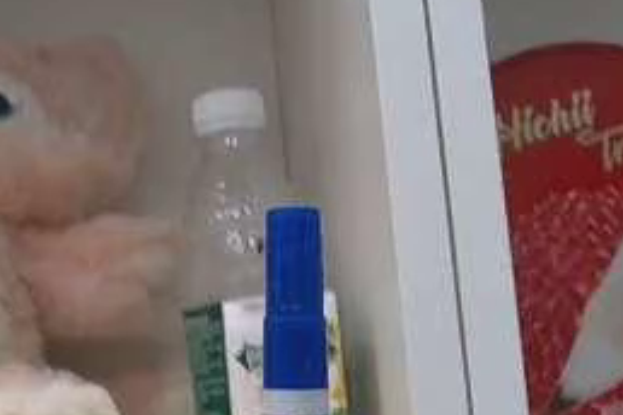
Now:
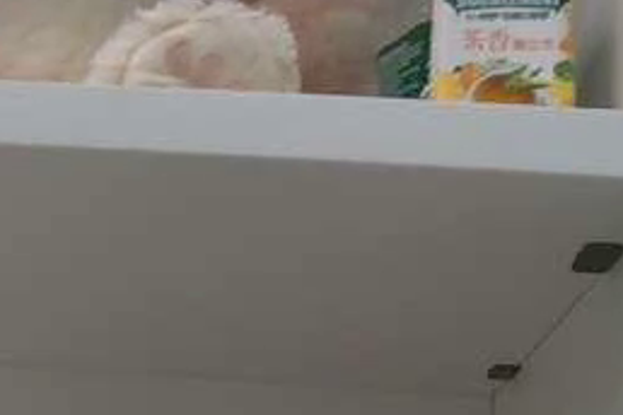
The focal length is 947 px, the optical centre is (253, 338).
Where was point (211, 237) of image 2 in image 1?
out of view
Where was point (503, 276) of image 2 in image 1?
out of view
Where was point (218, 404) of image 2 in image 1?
out of view
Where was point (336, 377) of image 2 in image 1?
out of view
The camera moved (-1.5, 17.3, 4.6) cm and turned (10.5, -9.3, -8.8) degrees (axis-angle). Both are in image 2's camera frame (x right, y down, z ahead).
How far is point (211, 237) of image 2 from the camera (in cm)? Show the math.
Match in image 1: out of view, so can't triangulate
Estimated depth ≈ 27.6 cm
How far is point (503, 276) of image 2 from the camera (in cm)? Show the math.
Match in image 1: out of view, so can't triangulate
Estimated depth ≈ 28.5 cm
